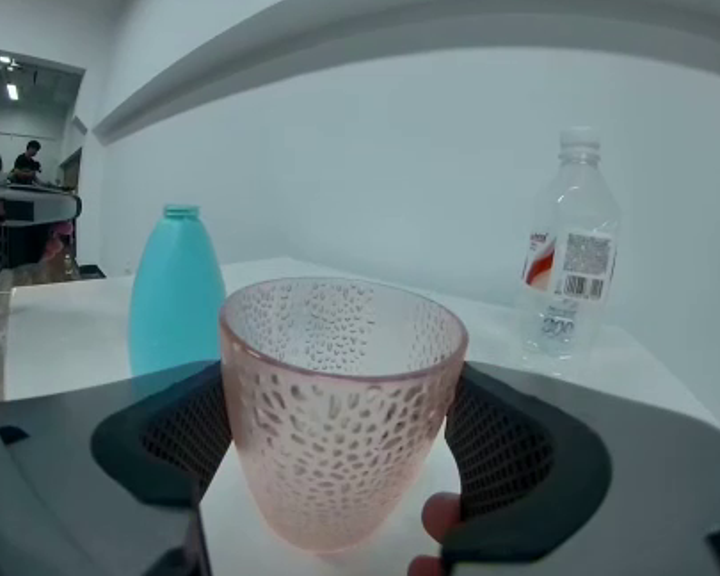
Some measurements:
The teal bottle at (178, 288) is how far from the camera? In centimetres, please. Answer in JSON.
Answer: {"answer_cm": 16}
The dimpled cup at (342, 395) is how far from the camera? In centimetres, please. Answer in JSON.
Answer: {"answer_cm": 6}
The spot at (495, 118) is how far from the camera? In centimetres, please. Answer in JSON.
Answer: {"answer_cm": 47}
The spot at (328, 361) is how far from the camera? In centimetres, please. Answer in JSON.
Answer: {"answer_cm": 11}
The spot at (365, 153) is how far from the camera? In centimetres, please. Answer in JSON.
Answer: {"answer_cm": 62}
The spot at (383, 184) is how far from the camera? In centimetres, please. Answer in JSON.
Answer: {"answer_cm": 62}
